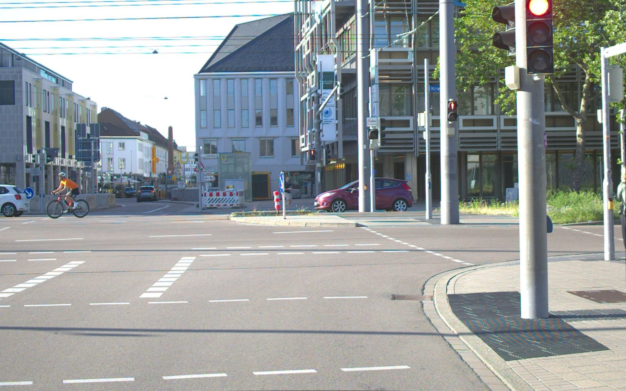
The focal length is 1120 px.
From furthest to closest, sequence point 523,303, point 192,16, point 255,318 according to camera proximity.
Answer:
point 192,16
point 523,303
point 255,318

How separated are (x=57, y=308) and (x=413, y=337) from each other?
4.39 meters

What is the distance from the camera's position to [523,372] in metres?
8.55

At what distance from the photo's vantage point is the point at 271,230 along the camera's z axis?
27.7 meters

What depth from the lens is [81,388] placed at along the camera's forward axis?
799 cm

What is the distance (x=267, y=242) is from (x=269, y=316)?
12127mm

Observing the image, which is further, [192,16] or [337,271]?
[192,16]

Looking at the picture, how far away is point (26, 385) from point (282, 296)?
5807 millimetres

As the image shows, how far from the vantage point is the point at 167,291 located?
47.3 ft

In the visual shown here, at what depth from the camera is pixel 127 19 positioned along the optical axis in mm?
36665

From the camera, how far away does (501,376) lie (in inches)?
332

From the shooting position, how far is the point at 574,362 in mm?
8799

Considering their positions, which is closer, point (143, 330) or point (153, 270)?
point (143, 330)

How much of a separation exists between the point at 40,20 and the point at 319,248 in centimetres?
1822

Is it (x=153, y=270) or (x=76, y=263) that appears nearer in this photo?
(x=153, y=270)

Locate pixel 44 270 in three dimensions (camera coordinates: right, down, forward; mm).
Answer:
(-4233, 1250, 17756)

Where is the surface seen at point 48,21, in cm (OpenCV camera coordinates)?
(-854, -550, 3629)

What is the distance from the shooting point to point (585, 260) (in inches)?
745

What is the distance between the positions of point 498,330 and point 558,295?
3155mm

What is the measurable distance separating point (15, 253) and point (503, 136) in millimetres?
48979

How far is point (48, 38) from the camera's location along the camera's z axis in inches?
1326

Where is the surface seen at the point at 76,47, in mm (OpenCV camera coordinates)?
(-7676, -4694, 36615)

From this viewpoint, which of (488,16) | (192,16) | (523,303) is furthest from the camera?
(488,16)
